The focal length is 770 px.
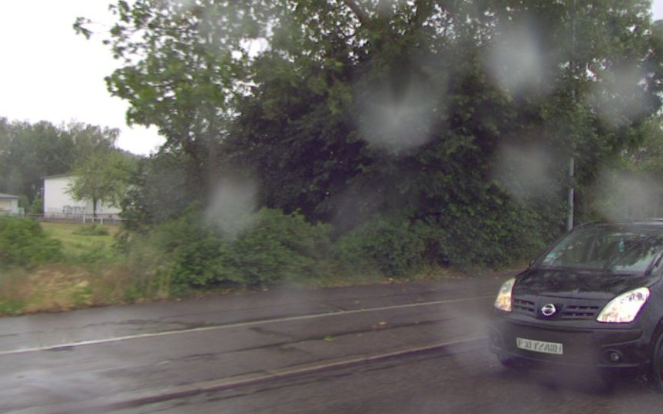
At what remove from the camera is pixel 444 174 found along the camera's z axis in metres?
16.3

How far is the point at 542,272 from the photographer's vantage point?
7.07m

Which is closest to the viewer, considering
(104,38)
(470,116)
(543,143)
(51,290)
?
(51,290)

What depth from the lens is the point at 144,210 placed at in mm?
18074

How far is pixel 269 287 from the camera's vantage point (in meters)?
12.4

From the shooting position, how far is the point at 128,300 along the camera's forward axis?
414 inches

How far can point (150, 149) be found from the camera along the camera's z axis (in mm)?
18028

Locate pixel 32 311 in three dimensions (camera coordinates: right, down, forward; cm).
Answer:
(-380, 128, 948)

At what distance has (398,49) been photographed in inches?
594

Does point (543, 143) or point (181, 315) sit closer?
point (181, 315)

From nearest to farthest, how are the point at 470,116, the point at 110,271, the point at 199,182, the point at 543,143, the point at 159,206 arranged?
1. the point at 110,271
2. the point at 470,116
3. the point at 543,143
4. the point at 199,182
5. the point at 159,206

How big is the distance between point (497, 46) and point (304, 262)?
24.0ft

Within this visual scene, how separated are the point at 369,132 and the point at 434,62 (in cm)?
312

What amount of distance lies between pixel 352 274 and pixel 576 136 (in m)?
8.32

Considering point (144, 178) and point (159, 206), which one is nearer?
point (144, 178)

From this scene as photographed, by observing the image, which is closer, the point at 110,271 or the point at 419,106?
the point at 110,271

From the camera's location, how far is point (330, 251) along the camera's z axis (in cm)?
1447

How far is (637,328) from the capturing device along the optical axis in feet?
21.6

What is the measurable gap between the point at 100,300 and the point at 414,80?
27.0ft

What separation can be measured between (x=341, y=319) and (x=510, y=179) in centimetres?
814

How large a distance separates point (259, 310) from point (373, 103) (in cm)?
641

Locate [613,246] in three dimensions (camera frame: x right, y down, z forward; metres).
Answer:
(3.12, 0.43, 8.80)

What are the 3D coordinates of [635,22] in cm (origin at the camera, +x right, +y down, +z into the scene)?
(847, -499, 2223)
